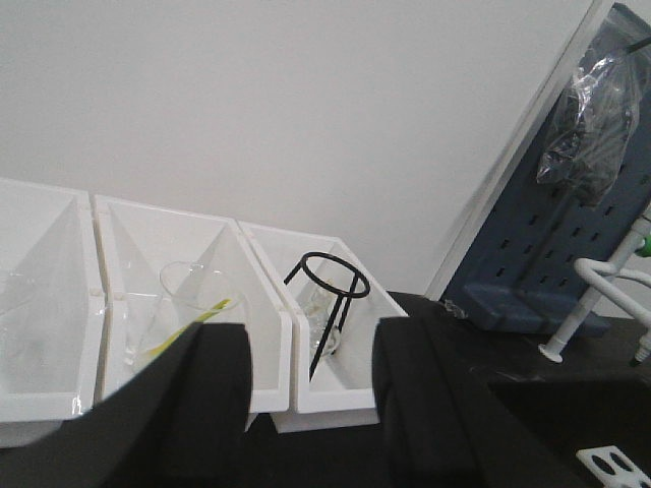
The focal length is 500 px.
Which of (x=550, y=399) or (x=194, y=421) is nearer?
(x=194, y=421)

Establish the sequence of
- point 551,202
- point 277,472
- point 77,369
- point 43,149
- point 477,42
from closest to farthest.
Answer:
point 77,369
point 277,472
point 43,149
point 477,42
point 551,202

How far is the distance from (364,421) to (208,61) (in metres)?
0.427

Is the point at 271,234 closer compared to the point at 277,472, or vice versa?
the point at 277,472

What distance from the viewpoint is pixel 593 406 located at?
0.836 m

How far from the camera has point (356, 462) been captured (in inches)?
19.58

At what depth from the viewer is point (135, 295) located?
51.8 cm

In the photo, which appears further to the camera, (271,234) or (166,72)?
(271,234)

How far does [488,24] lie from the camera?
709mm

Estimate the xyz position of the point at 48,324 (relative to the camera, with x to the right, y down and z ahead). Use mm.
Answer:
(-206, 79, 390)

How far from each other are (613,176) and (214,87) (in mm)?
638

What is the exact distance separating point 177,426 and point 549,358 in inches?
37.03

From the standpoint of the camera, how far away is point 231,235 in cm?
55.2

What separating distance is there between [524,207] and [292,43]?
502mm

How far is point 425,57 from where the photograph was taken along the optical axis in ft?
2.273

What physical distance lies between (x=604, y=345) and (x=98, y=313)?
1024mm

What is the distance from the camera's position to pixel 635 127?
79.1cm

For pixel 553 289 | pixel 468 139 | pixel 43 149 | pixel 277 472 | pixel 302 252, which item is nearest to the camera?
pixel 277 472

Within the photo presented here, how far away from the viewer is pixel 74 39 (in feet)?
1.633

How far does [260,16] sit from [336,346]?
391 mm

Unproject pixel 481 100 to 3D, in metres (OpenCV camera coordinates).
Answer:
(0.255, -0.188, 0.771)

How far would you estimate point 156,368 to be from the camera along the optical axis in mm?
90

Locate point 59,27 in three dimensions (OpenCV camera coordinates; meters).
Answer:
(-0.247, -0.189, 0.487)
